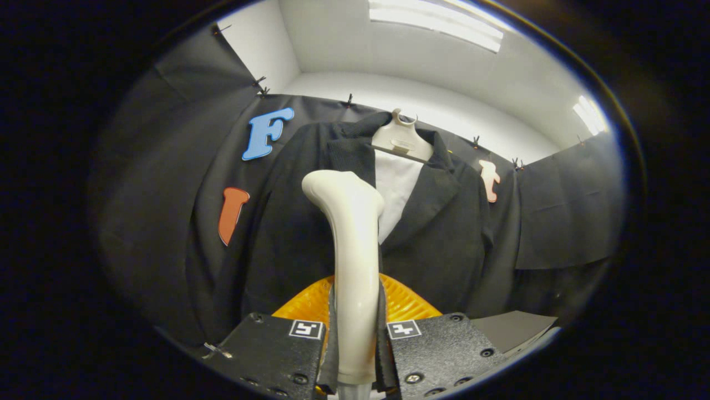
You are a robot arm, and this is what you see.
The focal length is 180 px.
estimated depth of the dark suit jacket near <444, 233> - 24.4 centimeters.
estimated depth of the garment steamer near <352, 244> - 11.7 centimeters.
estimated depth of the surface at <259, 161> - 66.8 centimeters.
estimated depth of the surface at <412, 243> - 22.6 centimeters.
